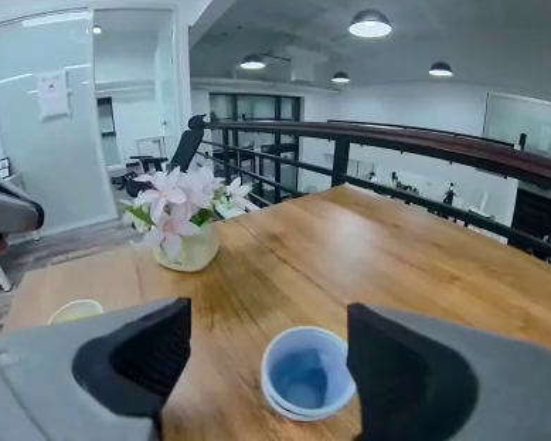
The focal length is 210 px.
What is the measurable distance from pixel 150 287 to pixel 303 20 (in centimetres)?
576.4

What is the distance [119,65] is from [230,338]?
5.54 meters

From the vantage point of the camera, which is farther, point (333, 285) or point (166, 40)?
point (166, 40)

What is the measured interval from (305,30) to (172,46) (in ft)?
13.42

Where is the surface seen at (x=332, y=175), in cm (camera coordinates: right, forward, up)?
(27.9, 101.5, 21.9)

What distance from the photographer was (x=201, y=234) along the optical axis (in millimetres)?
358

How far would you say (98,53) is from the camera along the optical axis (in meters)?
2.81

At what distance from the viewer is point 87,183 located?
6.058 ft

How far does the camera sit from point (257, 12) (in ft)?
10.66

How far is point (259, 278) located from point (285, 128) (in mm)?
990

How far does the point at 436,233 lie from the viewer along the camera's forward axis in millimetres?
478

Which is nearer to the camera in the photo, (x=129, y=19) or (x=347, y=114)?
(x=129, y=19)

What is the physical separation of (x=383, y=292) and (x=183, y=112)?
2.60 metres

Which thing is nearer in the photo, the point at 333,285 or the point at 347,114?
the point at 333,285

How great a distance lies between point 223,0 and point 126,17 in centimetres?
132.7

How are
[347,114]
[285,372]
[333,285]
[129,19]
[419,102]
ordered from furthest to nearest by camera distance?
[347,114] → [419,102] → [129,19] → [333,285] → [285,372]

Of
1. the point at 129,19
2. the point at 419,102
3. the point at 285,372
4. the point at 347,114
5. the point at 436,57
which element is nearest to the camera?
the point at 285,372

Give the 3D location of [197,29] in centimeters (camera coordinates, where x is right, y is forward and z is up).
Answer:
(-89.1, 182.4, 220.6)

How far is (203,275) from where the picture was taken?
36.5cm

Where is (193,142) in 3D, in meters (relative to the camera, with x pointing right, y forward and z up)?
(-0.810, 1.929, 0.762)

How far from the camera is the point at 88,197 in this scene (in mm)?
1909

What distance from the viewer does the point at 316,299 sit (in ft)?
1.06

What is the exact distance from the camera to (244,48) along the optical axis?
15.257 feet
